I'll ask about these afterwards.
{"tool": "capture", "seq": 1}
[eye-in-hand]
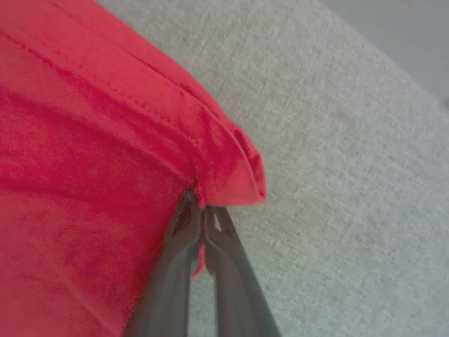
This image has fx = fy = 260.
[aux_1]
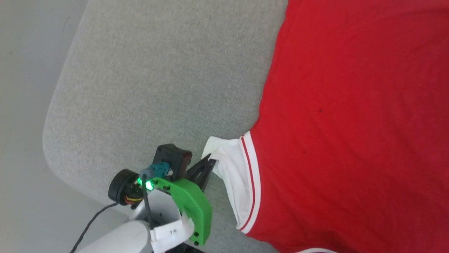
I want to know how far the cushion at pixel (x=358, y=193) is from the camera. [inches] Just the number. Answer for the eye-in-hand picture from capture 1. 4.8
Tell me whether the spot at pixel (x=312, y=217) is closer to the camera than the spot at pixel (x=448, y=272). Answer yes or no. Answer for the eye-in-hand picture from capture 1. yes
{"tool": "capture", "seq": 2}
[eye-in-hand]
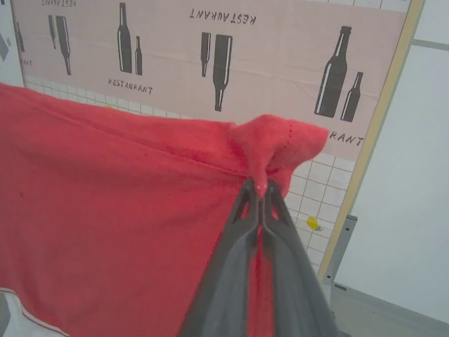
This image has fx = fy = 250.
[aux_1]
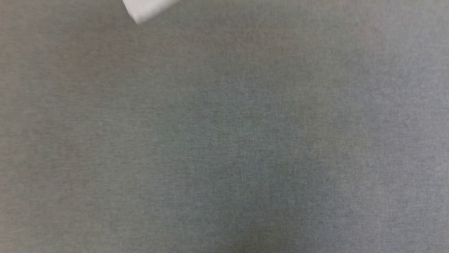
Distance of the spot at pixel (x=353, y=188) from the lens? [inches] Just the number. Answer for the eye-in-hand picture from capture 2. 23.3
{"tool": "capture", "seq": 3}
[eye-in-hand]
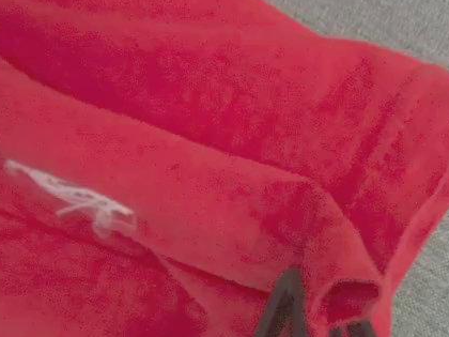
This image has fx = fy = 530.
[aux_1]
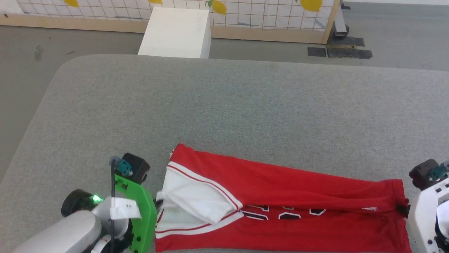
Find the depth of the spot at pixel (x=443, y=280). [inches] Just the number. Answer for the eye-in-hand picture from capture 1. 5.8
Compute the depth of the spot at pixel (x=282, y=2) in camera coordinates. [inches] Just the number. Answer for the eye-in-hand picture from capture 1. 4.3
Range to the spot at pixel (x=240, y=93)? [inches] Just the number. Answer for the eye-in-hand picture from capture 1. 4.3
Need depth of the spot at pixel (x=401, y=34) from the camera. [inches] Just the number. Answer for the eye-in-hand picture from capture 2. 18.0
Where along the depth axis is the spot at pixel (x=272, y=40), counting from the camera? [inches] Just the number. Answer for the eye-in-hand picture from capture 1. 4.3
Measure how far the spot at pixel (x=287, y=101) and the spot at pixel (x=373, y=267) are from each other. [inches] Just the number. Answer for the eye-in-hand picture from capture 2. 26.3
